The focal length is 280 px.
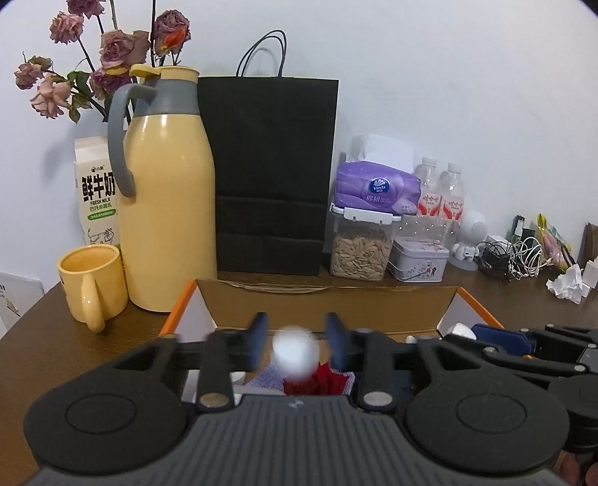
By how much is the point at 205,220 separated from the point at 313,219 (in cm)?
18.0

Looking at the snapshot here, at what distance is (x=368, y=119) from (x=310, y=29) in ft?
0.721

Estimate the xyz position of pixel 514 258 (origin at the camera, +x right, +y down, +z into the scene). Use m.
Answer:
(0.554, 0.023, 0.553)

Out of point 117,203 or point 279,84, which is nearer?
point 117,203

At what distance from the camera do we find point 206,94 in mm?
379

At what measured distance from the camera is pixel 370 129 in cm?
50.3

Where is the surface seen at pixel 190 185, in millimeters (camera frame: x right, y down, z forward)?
(-124, -75, 305)

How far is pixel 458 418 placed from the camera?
0.154ft

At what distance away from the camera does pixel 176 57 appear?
0.984 feet

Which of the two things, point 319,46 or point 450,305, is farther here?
point 319,46

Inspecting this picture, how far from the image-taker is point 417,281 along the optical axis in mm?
477

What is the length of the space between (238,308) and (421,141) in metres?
0.486

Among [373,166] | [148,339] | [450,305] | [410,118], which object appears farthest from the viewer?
[410,118]

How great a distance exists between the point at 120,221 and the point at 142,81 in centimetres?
17.9

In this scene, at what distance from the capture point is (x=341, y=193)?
0.428 metres

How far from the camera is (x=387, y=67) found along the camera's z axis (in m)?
0.453

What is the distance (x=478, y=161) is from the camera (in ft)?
1.739

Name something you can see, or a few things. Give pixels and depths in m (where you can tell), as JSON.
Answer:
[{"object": "black paper bag", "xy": [269, 172], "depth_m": 0.424}, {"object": "orange-edged cardboard box", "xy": [325, 299], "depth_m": 0.307}, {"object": "blurred white cap", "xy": [295, 353]}]
